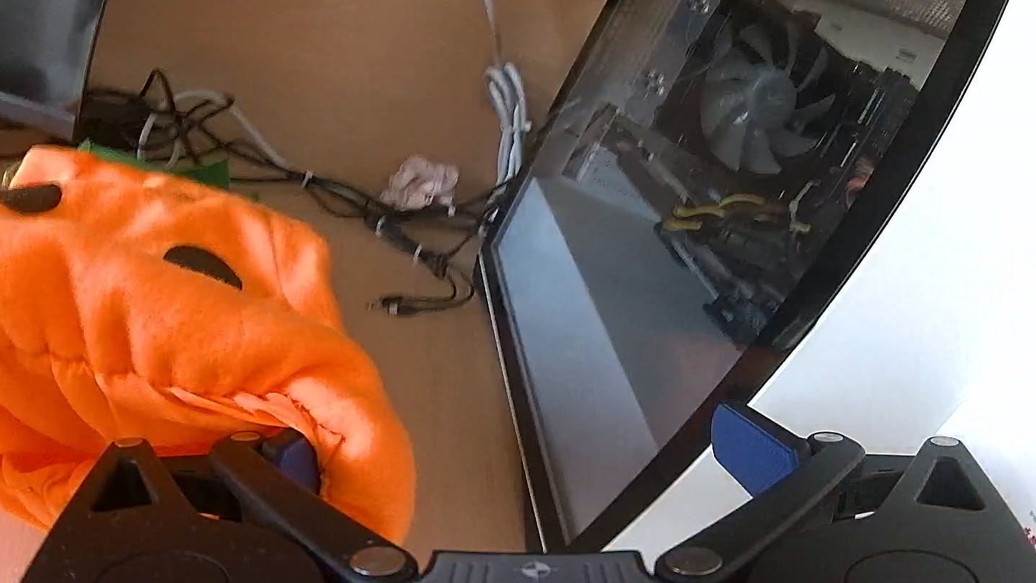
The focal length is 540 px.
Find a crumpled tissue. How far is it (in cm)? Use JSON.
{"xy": [421, 179], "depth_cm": 52.3}
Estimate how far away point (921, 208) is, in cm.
13.5
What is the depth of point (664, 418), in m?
0.228
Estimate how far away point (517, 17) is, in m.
0.469
